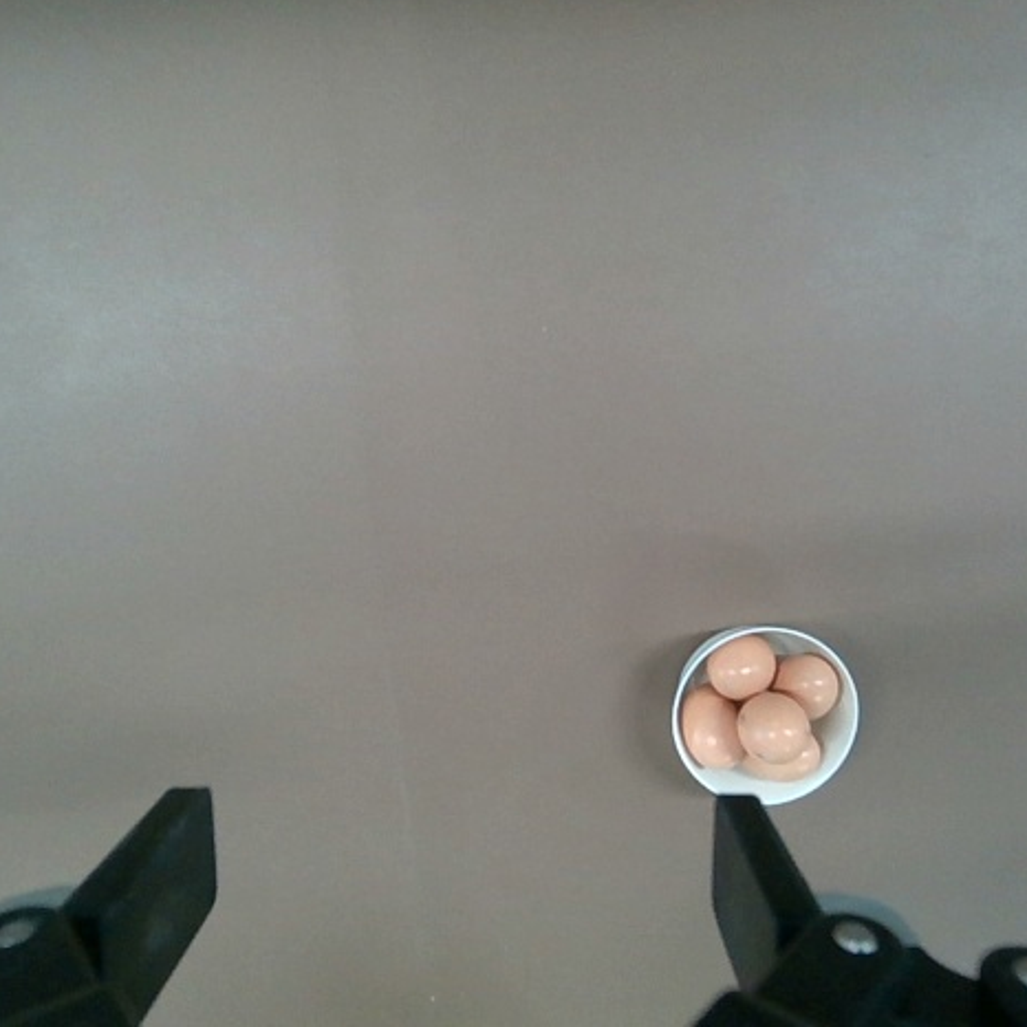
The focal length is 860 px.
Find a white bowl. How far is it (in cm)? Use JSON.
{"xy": [838, 723], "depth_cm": 54.6}
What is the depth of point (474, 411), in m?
0.56
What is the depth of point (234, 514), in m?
0.57
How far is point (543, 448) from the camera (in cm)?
56.1
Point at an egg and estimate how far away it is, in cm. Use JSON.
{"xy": [739, 668], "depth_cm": 52.9}
